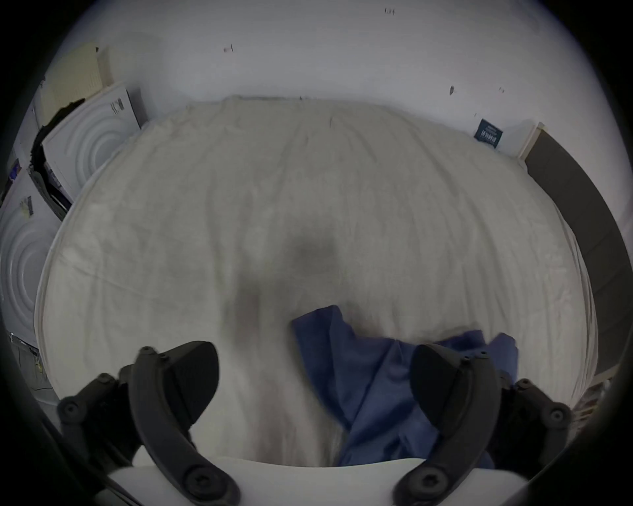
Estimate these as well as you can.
Input: How far from pixel [381, 339] is pixel [412, 308]?
(A) 4.4 cm (B) 2.5 cm (C) 7.8 cm (D) 13.6 cm
Output: A
Input: Camera-to-pixel [412, 308] range?
(A) 16.1 cm (B) 29.0 cm
Output: A
Input: Which sits closer to the camera, pixel [386, 259] or pixel [270, 298], in this frame?
(A) pixel [386, 259] (B) pixel [270, 298]
Output: B
Input: How long would a straight line from pixel [182, 245] to pixel [415, 209] be?
(A) 29.7 cm (B) 19.4 cm
Output: A
Input: Can you see whether pixel [415, 209] or pixel [381, 339] is farther from the camera?
(A) pixel [381, 339] (B) pixel [415, 209]
Output: B
Input: Let me know the depth of pixel [182, 245].
(A) 4.9 cm (B) 18.1 cm (C) 9.5 cm (D) 34.7 cm
Output: B
